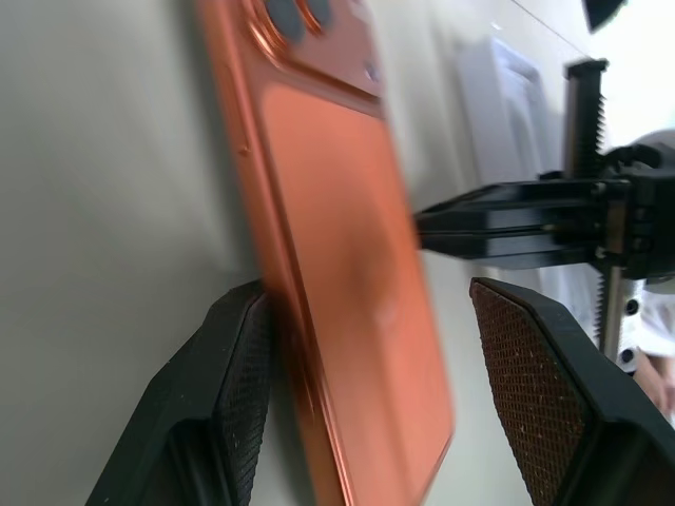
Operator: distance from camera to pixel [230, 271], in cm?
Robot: 8.8 cm or so.
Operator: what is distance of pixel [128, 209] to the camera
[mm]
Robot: Pixel [128, 209] sits about 77 mm away.
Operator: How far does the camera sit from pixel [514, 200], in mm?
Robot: Maybe 145 mm.
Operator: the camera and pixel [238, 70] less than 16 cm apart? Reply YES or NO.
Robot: YES
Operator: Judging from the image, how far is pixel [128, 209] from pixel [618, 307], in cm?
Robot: Roughly 16.7 cm.
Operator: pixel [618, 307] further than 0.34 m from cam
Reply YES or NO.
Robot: NO
